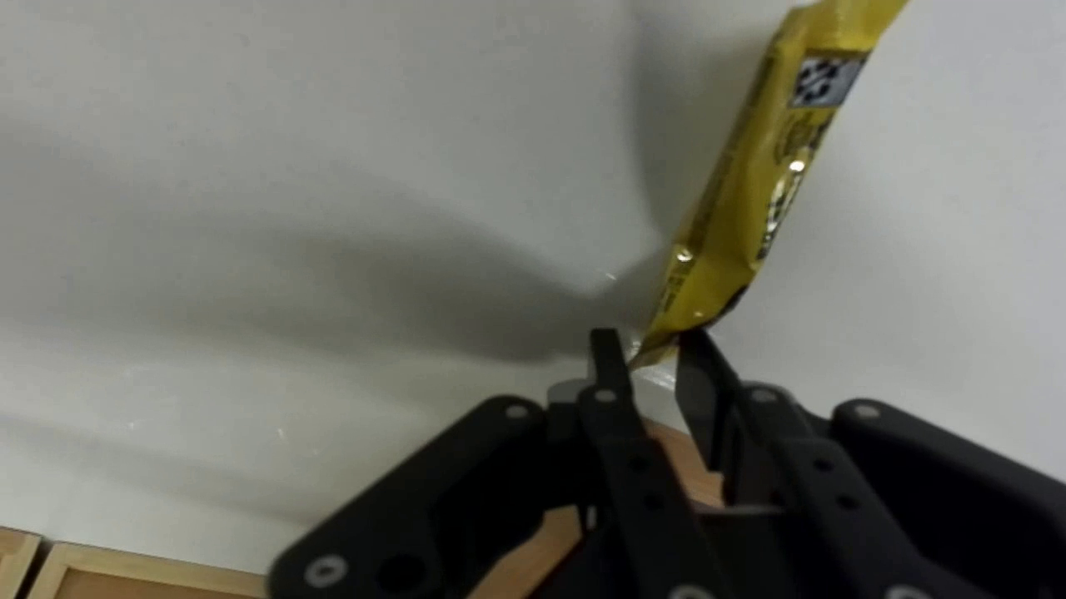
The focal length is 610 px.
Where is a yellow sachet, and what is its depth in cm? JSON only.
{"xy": [749, 192], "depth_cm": 13.6}
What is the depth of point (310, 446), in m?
0.199
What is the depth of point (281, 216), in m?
0.142
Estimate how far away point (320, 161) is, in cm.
13.4
